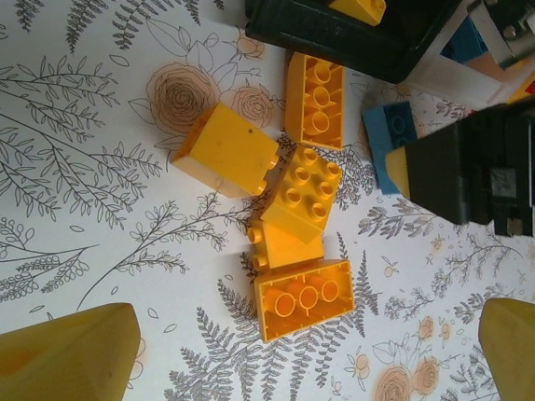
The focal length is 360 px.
In the tool frame, the floral table cover seen at (118, 48) is offset from the fingertips by 0.094 m to the left, 0.054 m up and 0.122 m forward.
The distance separating the blue lego seen at (390, 127) from the fingertips is 0.191 m.
Distance from the claw tips to the orange-yellow lego seen at (315, 80) is estimated at 0.165 m.
